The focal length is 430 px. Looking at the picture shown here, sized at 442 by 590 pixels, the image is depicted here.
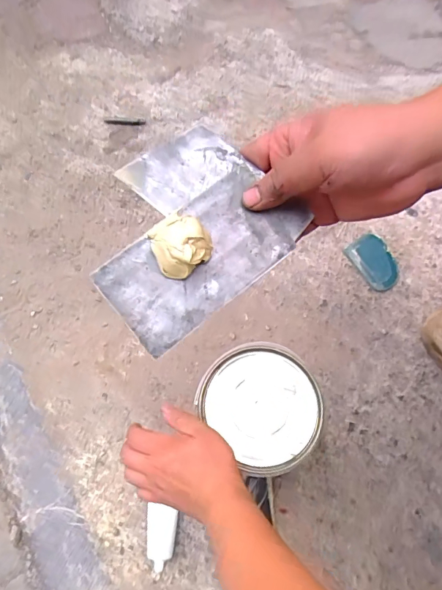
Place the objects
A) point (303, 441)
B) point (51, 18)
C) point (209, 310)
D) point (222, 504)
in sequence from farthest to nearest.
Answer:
point (51, 18), point (303, 441), point (222, 504), point (209, 310)

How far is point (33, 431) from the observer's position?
0.68 meters

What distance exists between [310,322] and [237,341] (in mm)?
132

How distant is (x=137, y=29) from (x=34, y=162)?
0.42 meters

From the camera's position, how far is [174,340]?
0.29 m

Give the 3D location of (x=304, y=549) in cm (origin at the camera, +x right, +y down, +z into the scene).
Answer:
(12.1, 36.6, 61.2)

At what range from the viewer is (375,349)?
0.71 metres

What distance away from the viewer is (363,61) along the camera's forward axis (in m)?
0.93

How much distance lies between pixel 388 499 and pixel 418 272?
14.66 inches

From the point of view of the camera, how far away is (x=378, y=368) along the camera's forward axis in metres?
0.70

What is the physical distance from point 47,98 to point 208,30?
39.6 cm

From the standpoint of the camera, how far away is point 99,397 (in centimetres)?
70.4

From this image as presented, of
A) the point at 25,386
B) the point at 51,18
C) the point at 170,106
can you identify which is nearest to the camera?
the point at 25,386

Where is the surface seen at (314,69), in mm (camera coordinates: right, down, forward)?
(204, -492, 928)

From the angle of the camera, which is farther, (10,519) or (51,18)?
(51,18)

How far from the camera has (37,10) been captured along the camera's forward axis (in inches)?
40.56

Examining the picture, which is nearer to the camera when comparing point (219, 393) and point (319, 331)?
point (219, 393)

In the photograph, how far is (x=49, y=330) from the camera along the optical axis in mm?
750

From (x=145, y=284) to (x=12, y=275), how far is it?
599mm

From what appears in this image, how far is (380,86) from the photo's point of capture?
90.6 cm

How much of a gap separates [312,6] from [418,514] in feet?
3.52

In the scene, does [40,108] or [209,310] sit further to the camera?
[40,108]

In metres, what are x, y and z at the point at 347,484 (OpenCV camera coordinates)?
(0.190, 0.285, 0.639)
